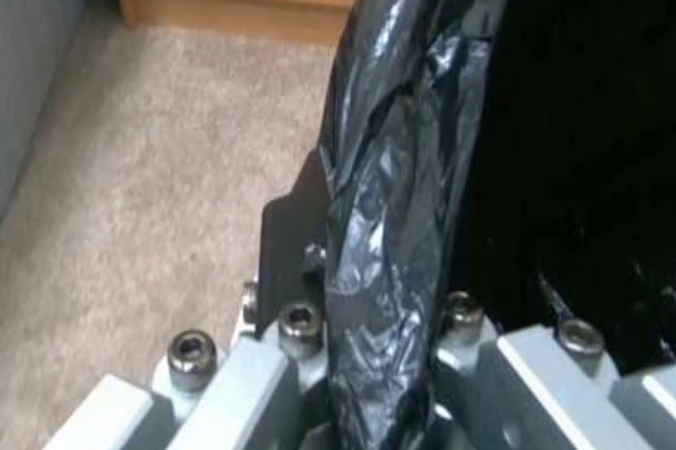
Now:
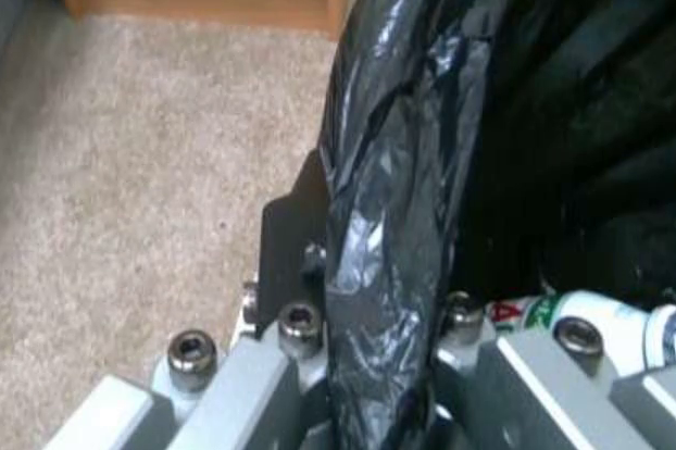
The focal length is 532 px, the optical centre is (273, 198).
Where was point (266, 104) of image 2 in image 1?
[312, 115]
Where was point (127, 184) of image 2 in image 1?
[182, 179]
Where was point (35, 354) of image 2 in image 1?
[97, 328]
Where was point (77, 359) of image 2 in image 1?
[137, 334]
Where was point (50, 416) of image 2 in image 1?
hidden
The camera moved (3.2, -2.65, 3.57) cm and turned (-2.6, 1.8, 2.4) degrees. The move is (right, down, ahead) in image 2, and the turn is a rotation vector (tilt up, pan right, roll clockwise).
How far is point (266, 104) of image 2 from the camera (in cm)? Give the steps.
Match in image 1: (312, 115)
Lens distortion: small, but non-square pixels can throw off triangulation
Depth by eye ≈ 61.4 cm
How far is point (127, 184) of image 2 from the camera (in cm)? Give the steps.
Match in image 1: (182, 179)
Lens distortion: small
With the camera's turn undone = (182, 179) rotated by (2.6, -1.8, -2.4) degrees = (163, 159)
Shift in x = 163 - 127 = 36 px
Pixels from centre = 163 - 273 = -110 px
Depth = (focal length × move right - pixels from centre × move ahead) / shift = (532 × 3.2 - (-110) × 3.57) / 36 = (1702.4 - (-392.7)) / 36 = 2095.1 / 36 = 58.2 cm
